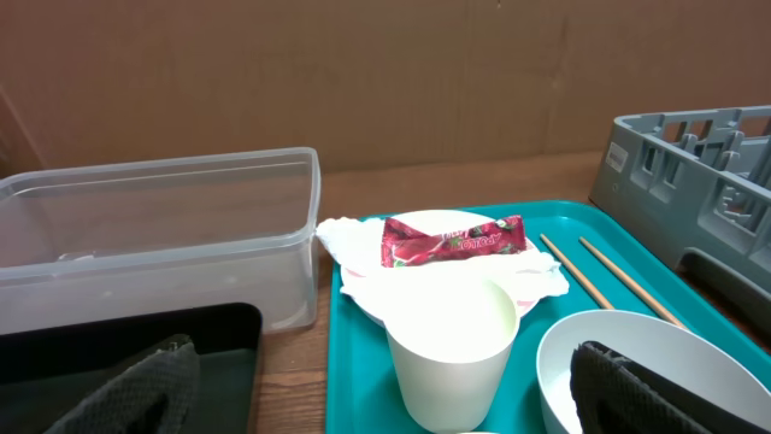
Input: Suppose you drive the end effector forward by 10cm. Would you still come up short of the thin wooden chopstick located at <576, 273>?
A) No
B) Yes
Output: B
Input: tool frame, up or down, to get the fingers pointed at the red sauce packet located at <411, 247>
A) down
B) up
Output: A
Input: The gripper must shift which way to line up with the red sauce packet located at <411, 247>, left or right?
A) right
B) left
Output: A
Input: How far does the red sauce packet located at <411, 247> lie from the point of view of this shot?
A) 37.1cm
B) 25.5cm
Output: A
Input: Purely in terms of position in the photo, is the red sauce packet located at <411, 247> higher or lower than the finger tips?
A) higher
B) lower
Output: A
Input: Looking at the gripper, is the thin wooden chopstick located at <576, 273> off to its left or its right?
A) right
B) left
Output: A
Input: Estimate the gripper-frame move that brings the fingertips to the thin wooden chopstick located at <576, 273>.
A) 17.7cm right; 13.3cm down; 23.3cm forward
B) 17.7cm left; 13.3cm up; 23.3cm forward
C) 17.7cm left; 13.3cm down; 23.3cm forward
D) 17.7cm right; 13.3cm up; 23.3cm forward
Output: A
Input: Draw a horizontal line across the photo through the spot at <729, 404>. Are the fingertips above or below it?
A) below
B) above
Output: B
